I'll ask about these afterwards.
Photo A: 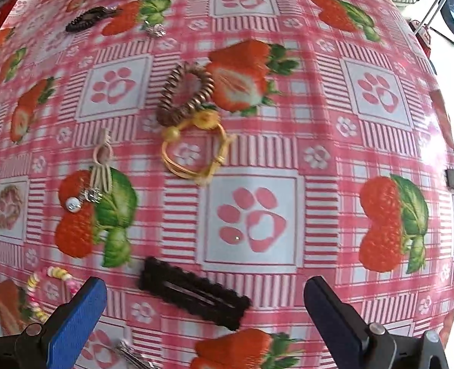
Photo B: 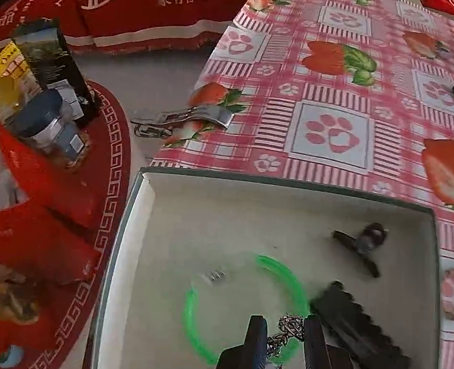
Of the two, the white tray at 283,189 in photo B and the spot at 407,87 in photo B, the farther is the spot at 407,87 in photo B.
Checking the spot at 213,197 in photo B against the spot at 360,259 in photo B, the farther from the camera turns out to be the spot at 213,197 in photo B.
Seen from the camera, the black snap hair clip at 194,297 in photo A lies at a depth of 14.7 centimetres.
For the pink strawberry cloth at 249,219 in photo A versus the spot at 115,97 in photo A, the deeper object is the spot at 115,97 in photo A.
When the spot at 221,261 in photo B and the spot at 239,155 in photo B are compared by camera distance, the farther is the spot at 239,155 in photo B.
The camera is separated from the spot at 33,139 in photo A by 18.7 centimetres.
